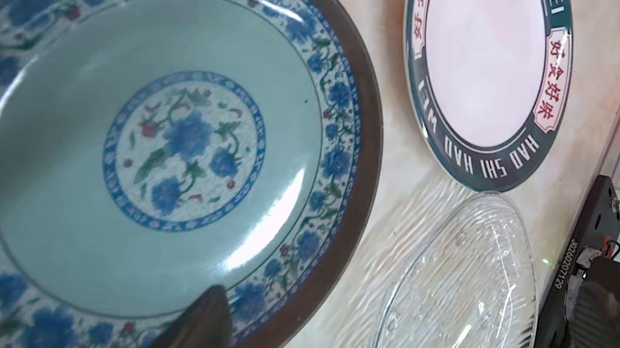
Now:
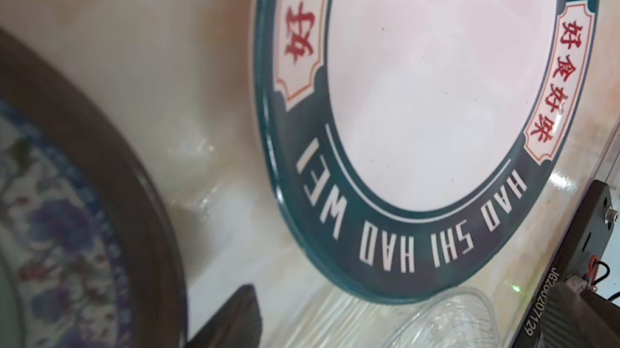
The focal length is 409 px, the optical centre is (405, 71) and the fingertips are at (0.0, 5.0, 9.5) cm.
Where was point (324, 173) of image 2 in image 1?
[427, 99]
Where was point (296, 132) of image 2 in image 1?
[418, 71]
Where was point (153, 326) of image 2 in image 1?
[366, 148]
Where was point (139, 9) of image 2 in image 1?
[358, 15]
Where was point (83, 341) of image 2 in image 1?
[340, 151]
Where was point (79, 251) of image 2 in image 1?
[343, 107]
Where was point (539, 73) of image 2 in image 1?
[538, 75]
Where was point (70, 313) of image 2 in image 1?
[337, 137]
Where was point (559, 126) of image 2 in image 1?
[557, 109]
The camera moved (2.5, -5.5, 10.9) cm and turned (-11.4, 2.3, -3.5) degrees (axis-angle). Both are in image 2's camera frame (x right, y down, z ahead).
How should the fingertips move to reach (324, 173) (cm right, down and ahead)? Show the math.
In image 1: (427, 99)
Lens distortion: small
Corrected for the turn = (427, 99) rotated by (11.4, -2.3, 3.5) degrees = (411, 18)
Parallax in y = 18 − 173 = -155 px
Pixels from centre = 18 − 71 = -53 px
Depth = (focal length × move down − pixels from centre × move ahead) / parallax = (409 × (-5.5) − (-53) × 10.9) / (-155) = (-2249.5 − (-577.7)) / (-155) = -1671.8 / (-155) = 10.8 cm
Right of the camera ≈ -2.1 cm
Down from the camera ≈ 2.5 cm
From the fingertips = (right, down, depth) − fingertips = (-2.1, 2.5, 10.8) − (0.0, 5.0, 9.5) = (-2.1, -2.5, 1.3) cm
Would closing now pinch that exact spot? no
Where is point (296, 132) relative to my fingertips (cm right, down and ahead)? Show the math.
In image 1: (418, 71)
Lens distortion: small
Corrected for the turn = (418, 71) rotated by (11.4, -2.3, 3.5) degrees = (404, -11)
Parallax in y = -11 − 132 = -143 px
Pixels from centre = -11 − 71 = -82 px
Depth = (focal length × move down − pixels from centre × move ahead) / parallax = (409 × (-5.5) − (-82) × 10.9) / (-143) = (-2249.5 − (-893.8)) / (-143) = -1355.7 / (-143) = 9.5 cm
Right of the camera = (x − centre x) × depth / focal length = (296 − 405) × 9.5 / 409 = -2.5 cm
Down from the camera = (y − centre y) × depth / focal length = (132 − 71) × 9.5 / 409 = 1.4 cm
From the fingertips = (right, down, depth) − fingertips = (-2.5, 1.4, 9.5) − (0.0, 5.0, 9.5) = (-2.5, -3.6, 0.0) cm
Would closing now pinch that exact spot? no
